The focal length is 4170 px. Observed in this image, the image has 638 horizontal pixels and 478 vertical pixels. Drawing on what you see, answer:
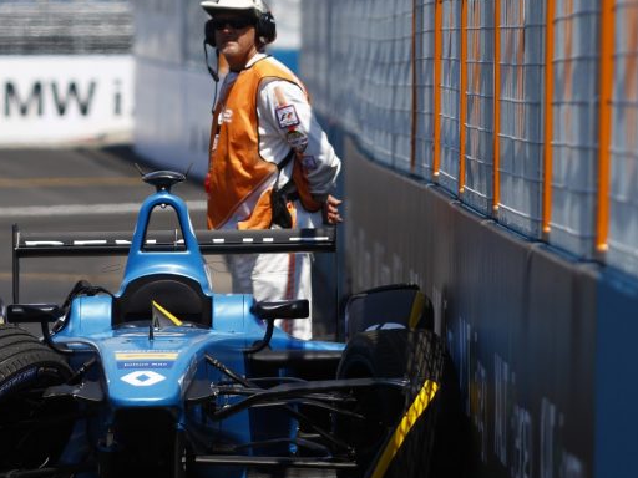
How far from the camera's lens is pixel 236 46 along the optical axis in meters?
17.0

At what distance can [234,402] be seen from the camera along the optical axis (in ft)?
45.5

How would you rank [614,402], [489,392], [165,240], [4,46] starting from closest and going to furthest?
[614,402]
[489,392]
[165,240]
[4,46]

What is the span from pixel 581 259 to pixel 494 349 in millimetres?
2217

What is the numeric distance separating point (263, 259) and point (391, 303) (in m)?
2.01

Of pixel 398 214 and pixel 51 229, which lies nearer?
pixel 398 214

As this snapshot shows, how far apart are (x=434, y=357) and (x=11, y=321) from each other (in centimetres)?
162

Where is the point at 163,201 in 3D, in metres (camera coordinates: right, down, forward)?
(-0.55, -0.14, 14.85)

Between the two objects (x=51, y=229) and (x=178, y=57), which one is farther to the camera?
(x=178, y=57)

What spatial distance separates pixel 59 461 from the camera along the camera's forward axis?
13987 mm

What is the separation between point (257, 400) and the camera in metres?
13.2

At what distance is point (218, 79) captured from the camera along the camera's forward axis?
17885 mm

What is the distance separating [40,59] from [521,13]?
4558cm

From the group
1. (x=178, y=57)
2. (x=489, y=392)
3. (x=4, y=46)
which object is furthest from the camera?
(x=4, y=46)

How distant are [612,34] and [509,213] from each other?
3021 millimetres

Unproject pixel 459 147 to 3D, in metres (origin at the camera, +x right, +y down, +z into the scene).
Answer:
(0.51, -0.33, 15.15)

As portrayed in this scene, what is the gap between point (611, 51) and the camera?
31.8 ft

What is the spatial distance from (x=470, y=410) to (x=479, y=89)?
115cm

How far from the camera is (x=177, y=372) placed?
509 inches

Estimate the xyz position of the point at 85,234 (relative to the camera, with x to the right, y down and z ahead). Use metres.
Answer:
(-0.89, -0.02, 15.94)

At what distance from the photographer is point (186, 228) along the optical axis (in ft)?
48.8

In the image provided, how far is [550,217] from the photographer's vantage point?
446 inches
